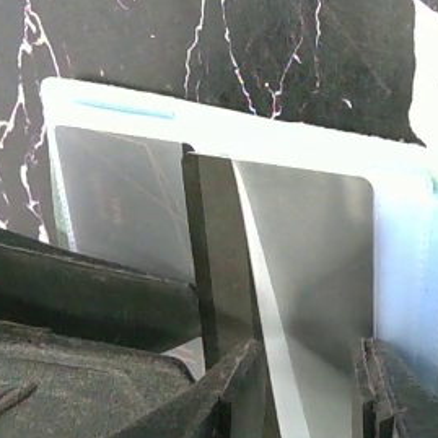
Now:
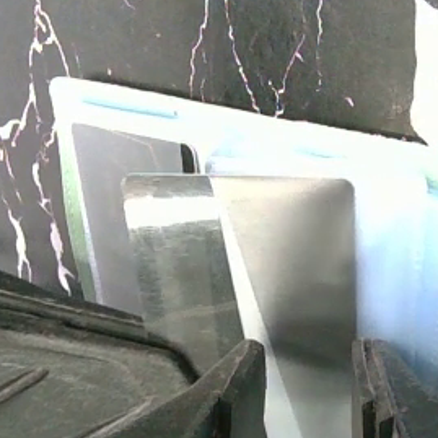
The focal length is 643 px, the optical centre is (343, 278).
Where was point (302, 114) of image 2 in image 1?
[299, 116]
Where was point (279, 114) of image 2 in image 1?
[276, 116]
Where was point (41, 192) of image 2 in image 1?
[29, 195]
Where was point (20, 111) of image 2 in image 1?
[8, 112]
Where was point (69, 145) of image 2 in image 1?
[60, 147]
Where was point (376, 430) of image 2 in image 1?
on the gripper
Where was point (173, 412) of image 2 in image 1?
on the gripper
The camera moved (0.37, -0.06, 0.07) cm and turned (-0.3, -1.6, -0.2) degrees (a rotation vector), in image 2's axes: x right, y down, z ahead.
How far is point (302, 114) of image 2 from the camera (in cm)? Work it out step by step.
Same point in image 1: (299, 116)
Lens distortion: small
Without the rotation = (299, 116) rotated by (0.3, 1.6, 0.2) degrees = (318, 113)
Parallax in x = 318 - 302 = 16 px
Pixels from centre = 318 - 343 = -25 px
Depth = (focal length · move right - pixels from centre · move ahead) / parallax = (643 · 0.37 - (-25) · 0.07) / 16 = (237.91 - (-1.75)) / 16 = 239.66 / 16 = 15.0 cm
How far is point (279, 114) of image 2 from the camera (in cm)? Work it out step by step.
Same point in image 1: (276, 116)
Lens distortion: small
Without the rotation = (276, 116) rotated by (0.3, 1.6, 0.2) degrees = (295, 113)
Parallax in x = 295 - 279 = 16 px
Pixels from centre = 295 - 343 = -48 px
Depth = (focal length · move right - pixels from centre · move ahead) / parallax = (643 · 0.37 - (-48) · 0.07) / 16 = (237.91 - (-3.36)) / 16 = 241.27 / 16 = 15.1 cm
